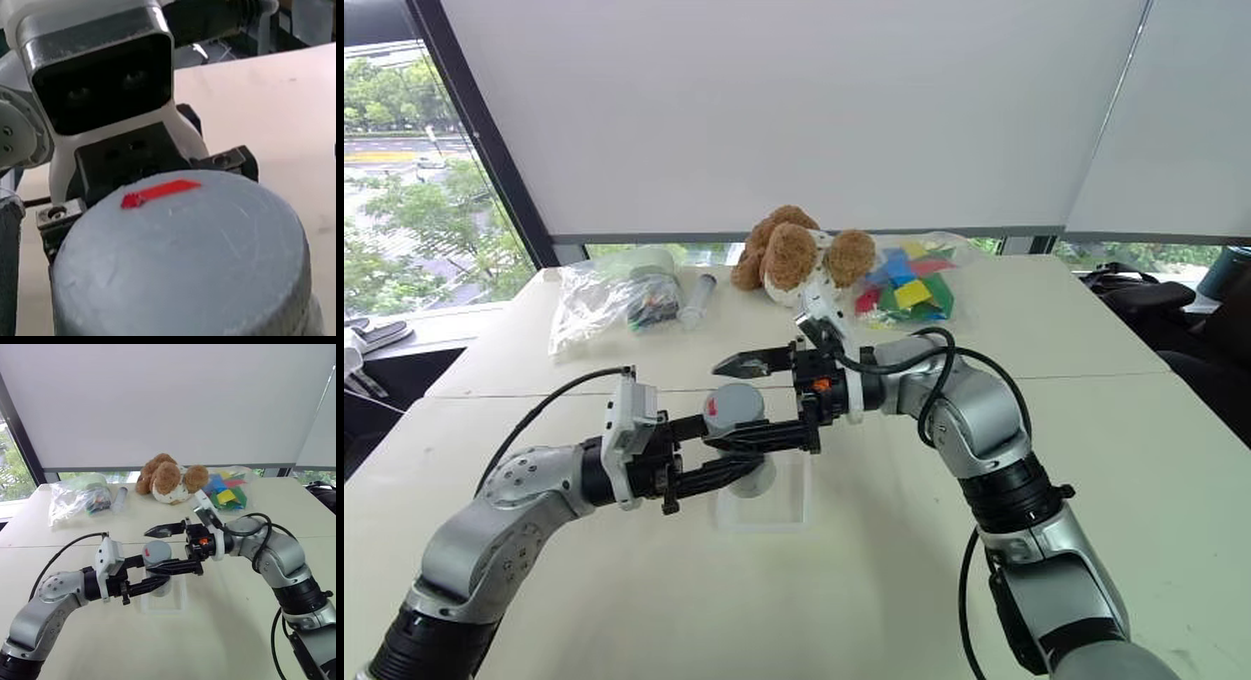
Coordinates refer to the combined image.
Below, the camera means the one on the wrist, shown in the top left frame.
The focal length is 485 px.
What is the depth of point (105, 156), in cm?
16.0
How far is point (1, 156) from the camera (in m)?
0.28
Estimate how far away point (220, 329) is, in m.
0.07
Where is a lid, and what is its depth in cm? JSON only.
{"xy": [181, 281], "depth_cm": 8.0}
